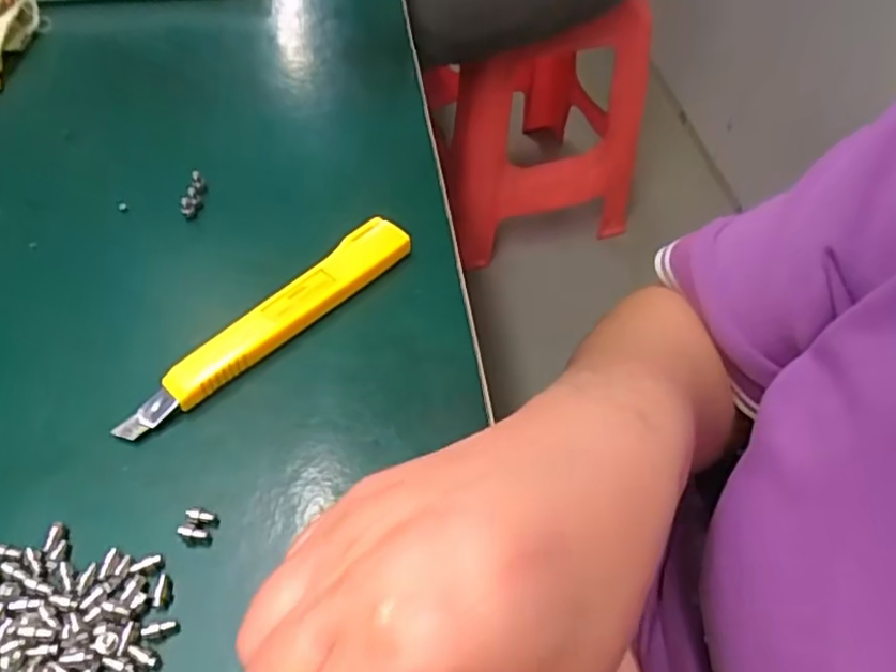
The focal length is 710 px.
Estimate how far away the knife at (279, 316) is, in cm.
27.4
